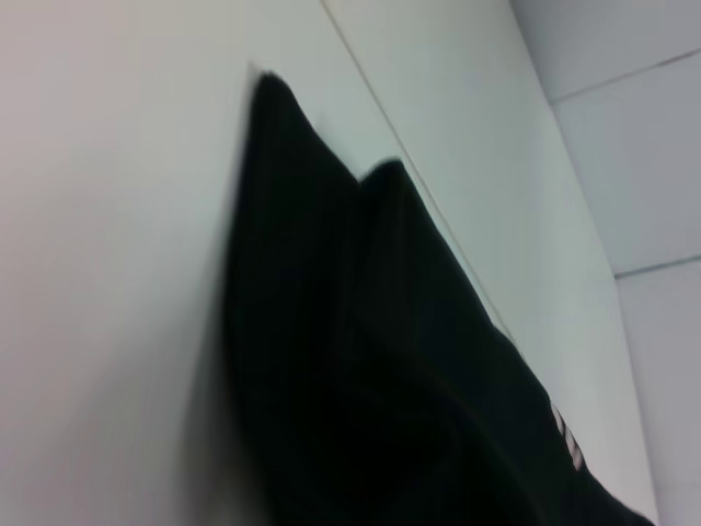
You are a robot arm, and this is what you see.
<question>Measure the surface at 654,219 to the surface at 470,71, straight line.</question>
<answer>It's about 66.4 cm.</answer>
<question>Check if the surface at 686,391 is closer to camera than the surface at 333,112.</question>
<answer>No</answer>
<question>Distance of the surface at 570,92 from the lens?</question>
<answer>I'd estimate 94.3 cm.</answer>
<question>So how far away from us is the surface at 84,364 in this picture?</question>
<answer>The depth is 14.7 cm.</answer>
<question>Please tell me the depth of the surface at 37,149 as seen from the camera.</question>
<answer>Its depth is about 15.1 cm.</answer>
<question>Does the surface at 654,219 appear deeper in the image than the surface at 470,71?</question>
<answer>Yes</answer>
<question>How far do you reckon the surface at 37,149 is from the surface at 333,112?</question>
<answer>About 16.7 cm, straight-line.</answer>
